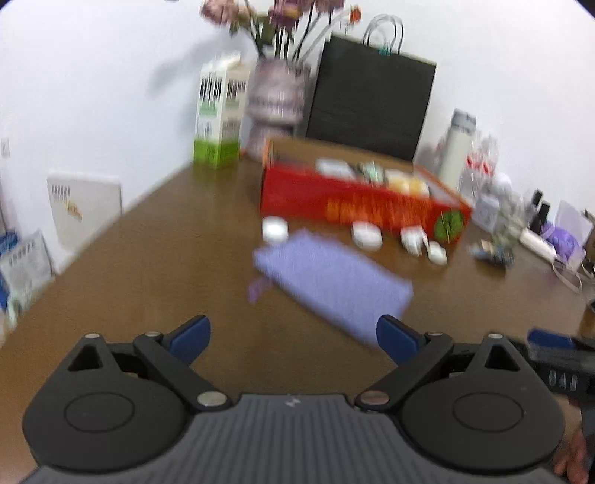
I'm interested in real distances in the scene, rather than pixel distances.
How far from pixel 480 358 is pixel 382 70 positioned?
606 mm

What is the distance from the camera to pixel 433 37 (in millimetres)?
494

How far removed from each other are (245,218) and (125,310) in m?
0.196

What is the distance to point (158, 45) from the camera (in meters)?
0.540

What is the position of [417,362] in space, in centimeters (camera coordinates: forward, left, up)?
(7.4, -3.8, -3.4)

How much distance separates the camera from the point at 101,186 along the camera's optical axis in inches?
29.72

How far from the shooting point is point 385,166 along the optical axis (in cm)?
54.1

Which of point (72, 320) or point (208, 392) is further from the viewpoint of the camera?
point (72, 320)

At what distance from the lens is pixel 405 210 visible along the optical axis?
1.174ft

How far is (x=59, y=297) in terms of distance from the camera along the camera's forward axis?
173mm

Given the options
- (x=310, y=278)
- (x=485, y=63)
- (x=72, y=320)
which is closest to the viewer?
(x=72, y=320)

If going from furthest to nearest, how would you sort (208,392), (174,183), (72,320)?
(174,183) > (72,320) > (208,392)

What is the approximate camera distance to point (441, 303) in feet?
0.868

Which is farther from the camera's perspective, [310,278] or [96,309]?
[310,278]

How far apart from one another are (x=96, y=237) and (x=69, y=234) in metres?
0.927

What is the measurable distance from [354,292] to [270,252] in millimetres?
90

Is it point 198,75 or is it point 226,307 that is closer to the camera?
point 226,307

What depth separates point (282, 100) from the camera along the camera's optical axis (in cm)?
52.0

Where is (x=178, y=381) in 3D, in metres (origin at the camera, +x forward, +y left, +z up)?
(0.065, 0.032, -0.036)

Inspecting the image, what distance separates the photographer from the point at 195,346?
0.118 m

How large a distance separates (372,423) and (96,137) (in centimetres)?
99.2

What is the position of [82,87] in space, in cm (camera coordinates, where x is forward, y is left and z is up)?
(58.1, 68.5, 52.2)

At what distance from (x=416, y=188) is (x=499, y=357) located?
43.7 centimetres
